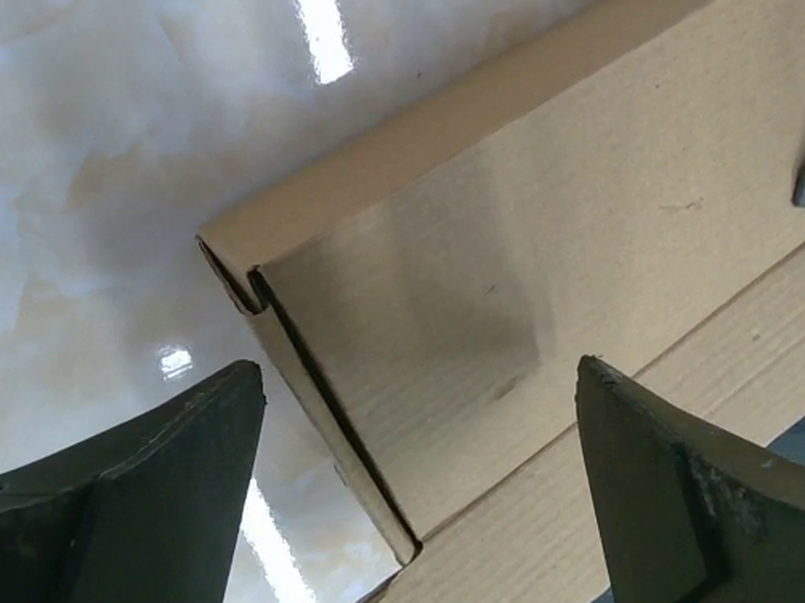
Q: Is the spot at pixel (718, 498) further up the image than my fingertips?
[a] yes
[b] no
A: b
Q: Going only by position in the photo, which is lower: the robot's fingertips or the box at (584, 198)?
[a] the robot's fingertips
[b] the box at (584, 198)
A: a
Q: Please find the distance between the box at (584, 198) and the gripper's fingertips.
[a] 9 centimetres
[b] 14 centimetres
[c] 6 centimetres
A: c
